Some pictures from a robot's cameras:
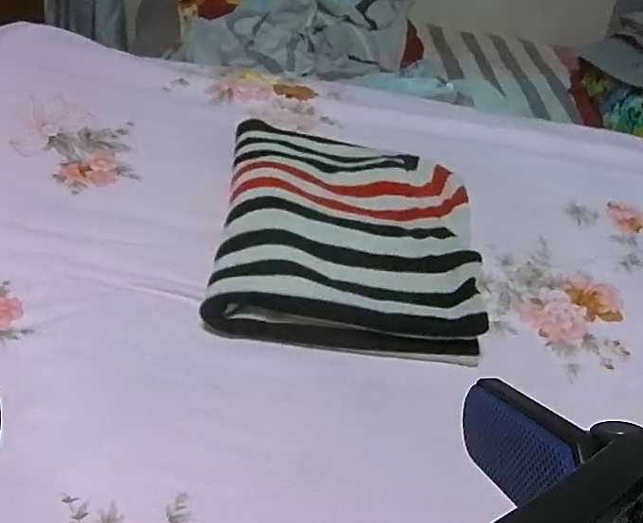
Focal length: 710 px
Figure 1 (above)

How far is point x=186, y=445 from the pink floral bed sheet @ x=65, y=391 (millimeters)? Best guess: 95 mm.
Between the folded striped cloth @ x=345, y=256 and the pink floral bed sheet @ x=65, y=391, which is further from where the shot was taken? The folded striped cloth is farther.
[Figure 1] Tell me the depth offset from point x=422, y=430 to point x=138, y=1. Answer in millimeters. By about 1636 mm.
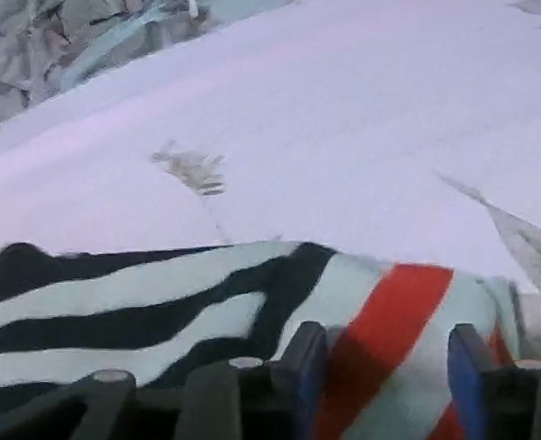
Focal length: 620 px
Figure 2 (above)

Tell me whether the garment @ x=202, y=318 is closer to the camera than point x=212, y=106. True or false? true
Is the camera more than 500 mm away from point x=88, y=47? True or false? true
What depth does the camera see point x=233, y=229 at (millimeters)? About 289 mm from the camera.
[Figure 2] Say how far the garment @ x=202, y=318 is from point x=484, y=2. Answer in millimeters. It's about 250 mm.
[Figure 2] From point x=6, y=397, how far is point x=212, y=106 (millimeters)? 211 mm
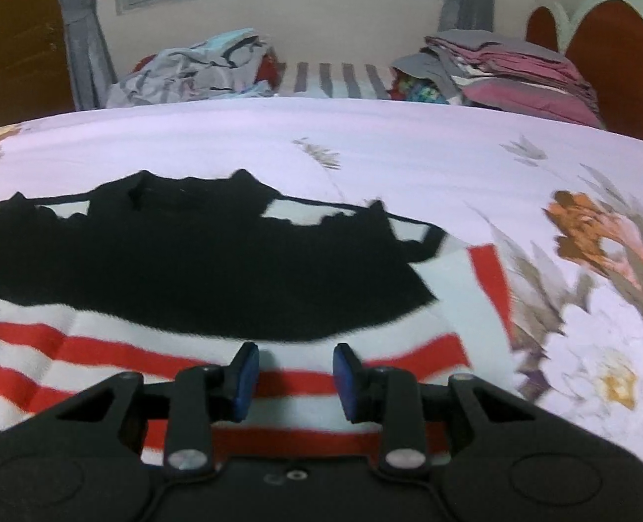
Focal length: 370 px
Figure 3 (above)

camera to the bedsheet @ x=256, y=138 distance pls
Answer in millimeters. Close to 344 mm.
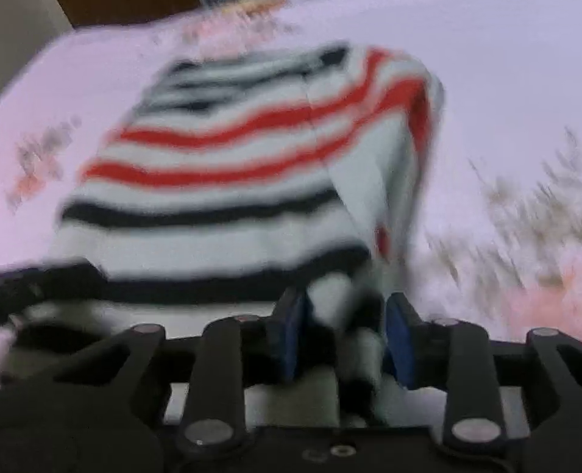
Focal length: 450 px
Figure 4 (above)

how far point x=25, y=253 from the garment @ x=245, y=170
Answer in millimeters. The distance is about 229 mm.
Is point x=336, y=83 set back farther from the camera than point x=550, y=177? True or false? true
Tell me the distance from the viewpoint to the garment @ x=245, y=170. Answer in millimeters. About 245 mm.
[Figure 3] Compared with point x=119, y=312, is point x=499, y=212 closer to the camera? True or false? false
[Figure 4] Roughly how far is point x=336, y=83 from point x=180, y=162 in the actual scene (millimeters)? They're about 109 mm apart.
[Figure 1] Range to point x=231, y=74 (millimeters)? Looks like 909 mm.
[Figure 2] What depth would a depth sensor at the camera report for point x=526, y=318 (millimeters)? Approximately 202 mm.
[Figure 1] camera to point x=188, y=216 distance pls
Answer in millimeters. The camera is 645 mm from point x=188, y=216.
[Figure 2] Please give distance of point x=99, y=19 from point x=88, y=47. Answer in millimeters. I get 114 mm.
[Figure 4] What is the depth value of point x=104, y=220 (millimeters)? 250 mm, roughly.
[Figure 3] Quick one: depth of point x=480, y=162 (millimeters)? Looks like 323 mm.
